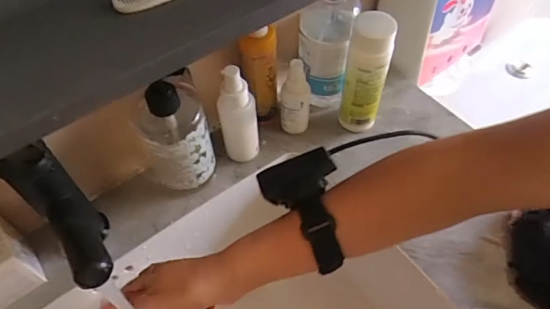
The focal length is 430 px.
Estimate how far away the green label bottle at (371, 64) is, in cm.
49.2
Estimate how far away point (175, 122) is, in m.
0.422
